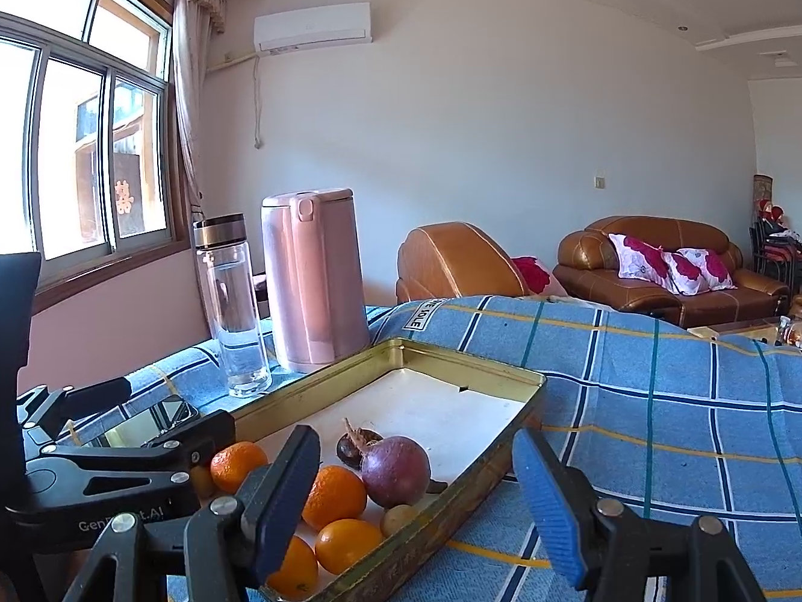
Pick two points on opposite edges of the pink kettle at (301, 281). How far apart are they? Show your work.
Real size ≈ 12.4 cm
Endpoints: (267, 286), (361, 275)
Apparent size = sqrt((361 - 267)^2 + (286 - 275)^2) = 95 px
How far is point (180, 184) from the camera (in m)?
1.759
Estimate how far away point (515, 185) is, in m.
2.446
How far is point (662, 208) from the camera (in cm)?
258.6
